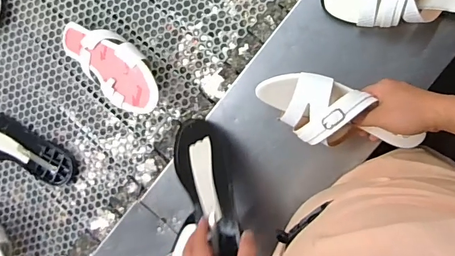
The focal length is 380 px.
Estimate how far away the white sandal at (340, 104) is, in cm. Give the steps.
Endpoints: (258, 84), (411, 148)
Physical size ≈ 23.6 cm
Size in pixels = √((411 − 258)² + (148 − 84)²) = 166 px
Depth = focal length × physical size ÷ size in pixels = 380 × 23.6 ÷ 166 = 54.0 cm
